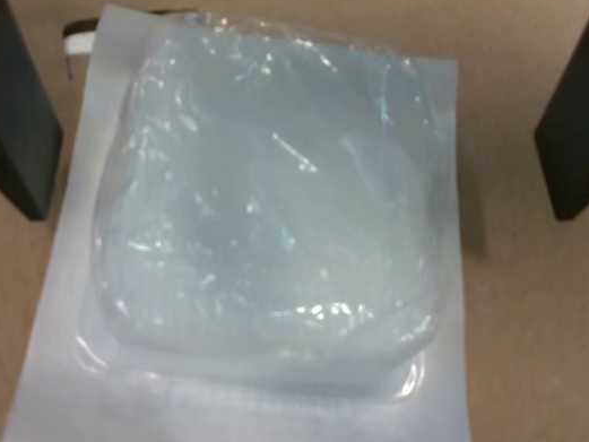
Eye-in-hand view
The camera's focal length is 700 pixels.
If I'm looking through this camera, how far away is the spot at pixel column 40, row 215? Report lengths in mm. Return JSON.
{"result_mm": 110}
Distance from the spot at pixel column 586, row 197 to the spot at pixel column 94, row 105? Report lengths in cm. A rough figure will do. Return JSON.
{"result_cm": 9}
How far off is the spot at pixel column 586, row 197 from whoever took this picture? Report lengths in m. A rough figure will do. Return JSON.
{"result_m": 0.11}
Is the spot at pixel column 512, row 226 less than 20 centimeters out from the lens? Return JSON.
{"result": true}
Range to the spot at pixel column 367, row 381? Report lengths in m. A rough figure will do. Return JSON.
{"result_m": 0.11}
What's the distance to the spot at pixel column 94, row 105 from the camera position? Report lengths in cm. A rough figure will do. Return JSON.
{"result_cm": 13}
